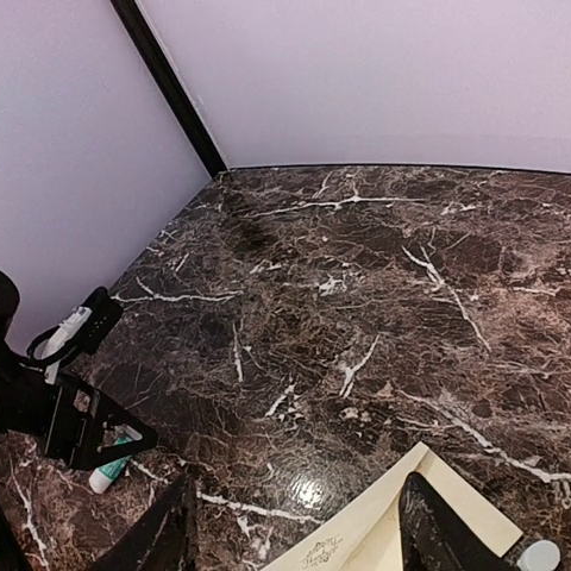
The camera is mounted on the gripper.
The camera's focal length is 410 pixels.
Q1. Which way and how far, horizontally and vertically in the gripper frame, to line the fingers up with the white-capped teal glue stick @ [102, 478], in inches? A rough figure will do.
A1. Left: 8 inches and down: 10 inches.

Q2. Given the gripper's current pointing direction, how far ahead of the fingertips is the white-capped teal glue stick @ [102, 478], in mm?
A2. 173 millimetres.

